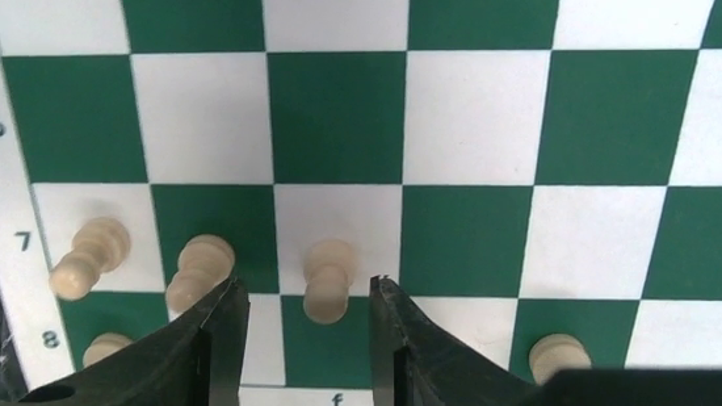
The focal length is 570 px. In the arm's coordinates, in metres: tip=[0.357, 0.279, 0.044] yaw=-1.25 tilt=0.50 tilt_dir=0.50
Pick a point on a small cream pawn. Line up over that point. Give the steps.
Small cream pawn: pixel (103, 243)
Spot straight below the gripper: (313, 256)
Error right in the picture ≈ -0.060 m
Error up in the picture ≈ 0.005 m
Picture right, in the arm's axes = (cos(yaw), sin(yaw)) = (cos(-1.25), sin(-1.25)) = (0.315, -0.949)
Picture up, in the arm's axes = (-sin(yaw), cos(yaw)) = (0.949, 0.315)
Move = error right × picture right + error up × picture up = -0.060 × (0.315, -0.949) + 0.005 × (0.949, 0.315) = (-0.014, 0.059) m
Goal = tip + move = (0.357, 0.279) + (-0.014, 0.059) = (0.343, 0.338) m
Distance to move = √((-0.014)² + 0.059²) = 0.061 m
Lined up already (within 0.02 m)? 0.061 ≥ 0.02, so no
